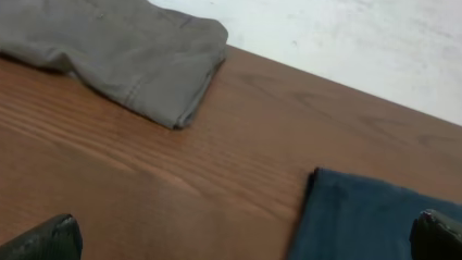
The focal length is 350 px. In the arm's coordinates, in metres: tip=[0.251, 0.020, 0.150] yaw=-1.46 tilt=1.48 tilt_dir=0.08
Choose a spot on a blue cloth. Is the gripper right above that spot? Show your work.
Blue cloth: pixel (387, 247)
Spot straight below the gripper: below the image
Offset right in the image ≈ 0.189 m
Offset up in the image ≈ 0.146 m
Image right, in the arm's axes = (cos(yaw), sin(yaw)) = (cos(-1.46), sin(-1.46)) = (0.111, -0.994)
Image up, in the arm's axes = (-sin(yaw), cos(yaw)) = (0.994, 0.111)
Move = offset right · image right + offset up · image up = 0.189 · (0.111, -0.994) + 0.146 · (0.994, 0.111) = (0.166, -0.172) m
Goal = tip + move = (0.251, 0.020) + (0.166, -0.172) = (0.417, -0.152) m
Length of the move = √(0.166² + (-0.172)²) = 0.239 m
Lined up (within 0.02 m)? 0.239 ≥ 0.02, so no
